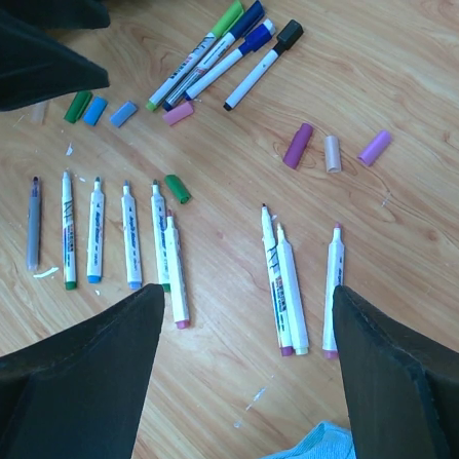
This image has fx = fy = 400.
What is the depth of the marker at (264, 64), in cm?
36.8
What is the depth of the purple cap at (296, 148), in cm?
36.5
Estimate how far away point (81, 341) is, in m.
0.091
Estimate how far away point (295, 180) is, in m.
0.360
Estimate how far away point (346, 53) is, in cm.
36.6
